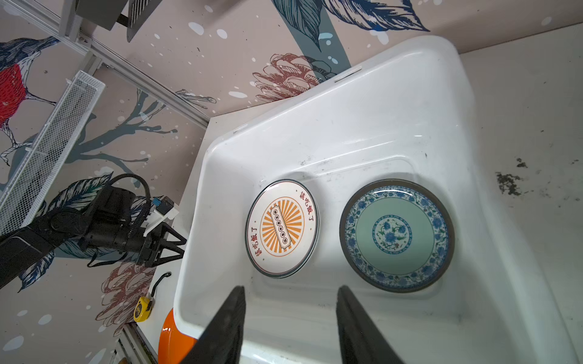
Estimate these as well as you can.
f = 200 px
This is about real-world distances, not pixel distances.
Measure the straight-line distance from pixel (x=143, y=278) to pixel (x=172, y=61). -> Approximately 26.9 in
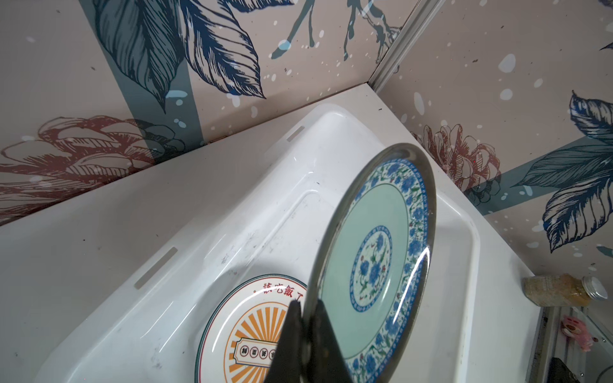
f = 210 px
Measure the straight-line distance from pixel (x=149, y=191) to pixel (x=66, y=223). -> Approximately 4.0 in
